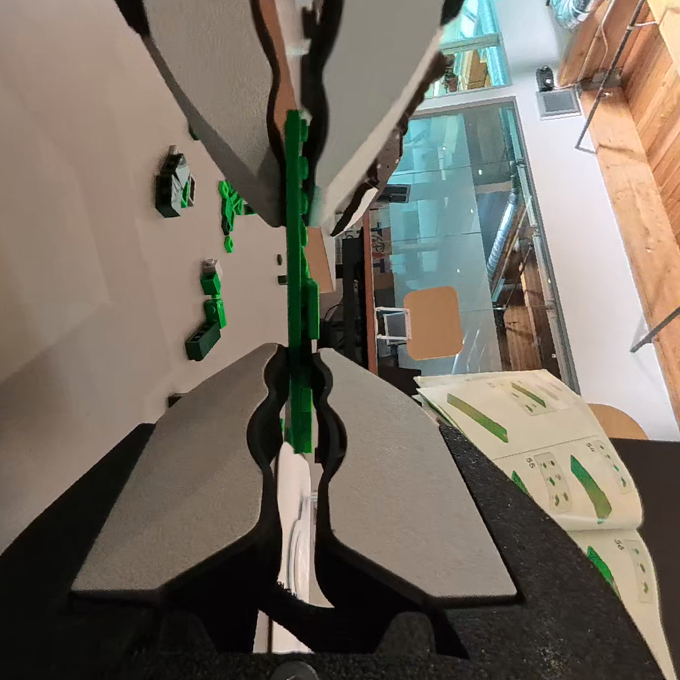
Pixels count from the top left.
- the spot at pixel <321, 165> camera distance: 5 inches
- the spot at pixel <53, 6> z distance from camera: 6 inches
- deeper of the spot at pixel <212, 144> and the spot at pixel <496, 225>: The spot at pixel <496, 225>
- camera range to the spot at pixel <333, 432>: 4 inches
- distance camera to the spot at pixel <530, 363>: 170 inches
- the spot at pixel <522, 173> distance to camera: 205 inches
